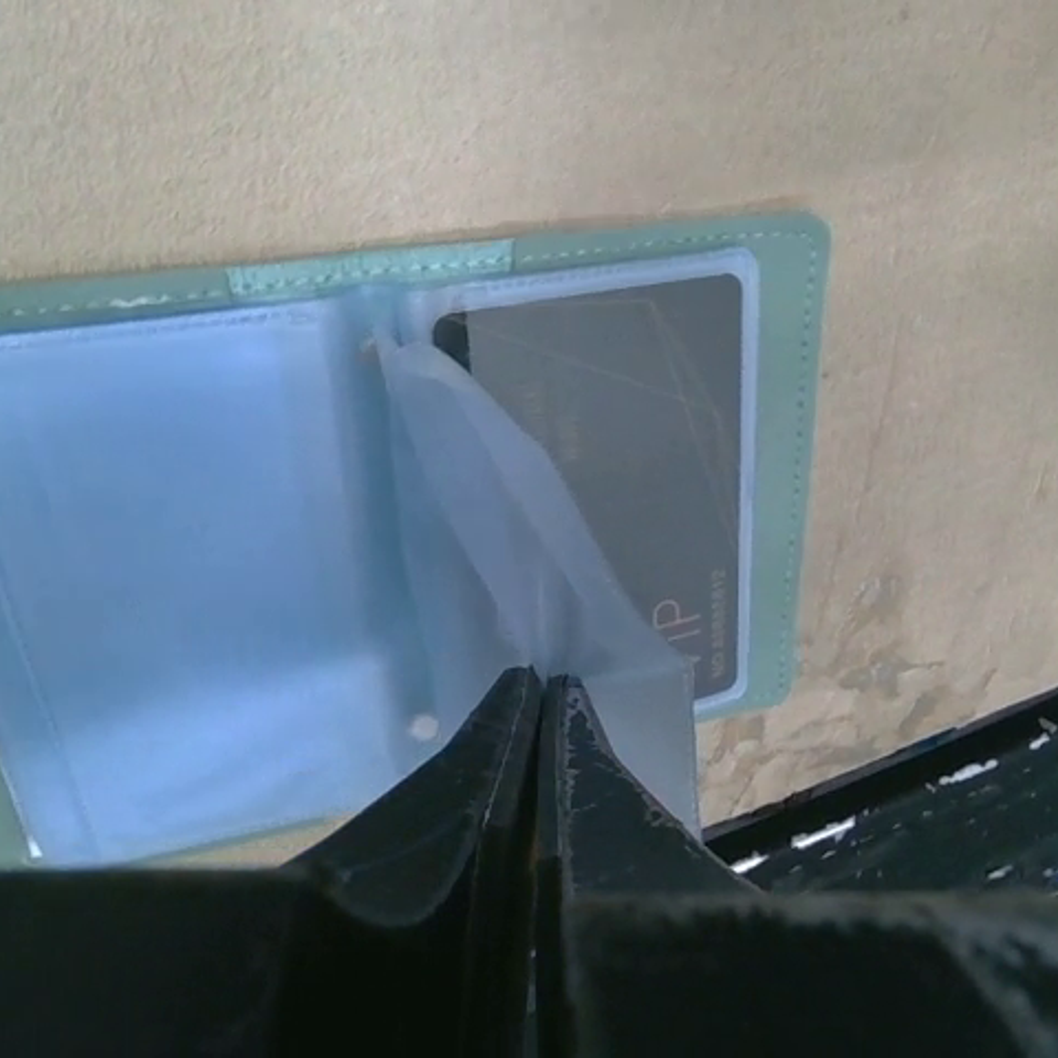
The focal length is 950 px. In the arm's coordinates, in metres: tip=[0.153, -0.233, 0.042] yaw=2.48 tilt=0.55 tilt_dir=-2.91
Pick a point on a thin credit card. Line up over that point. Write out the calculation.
Thin credit card: at (609, 364)
Going straight down, the gripper lands at: (514, 646)
Error right in the image ~ 0.024 m
Error up in the image ~ 0.042 m
Image right, in the arm's axes = (cos(yaw), sin(yaw)) = (cos(2.48), sin(2.48)) = (-0.789, 0.614)
Image up, in the arm's axes = (-sin(yaw), cos(yaw)) = (-0.614, -0.789)
Move = error right * image right + error up * image up = 0.024 * (-0.789, 0.614) + 0.042 * (-0.614, -0.789) = (-0.045, -0.018) m
Target = tip + move = (0.153, -0.233) + (-0.045, -0.018) = (0.108, -0.251) m
Distance to move = sqrt((-0.045)**2 + (-0.018)**2) = 0.048 m
Lined up already (within 0.02 m)? 0.048 >= 0.02, so no
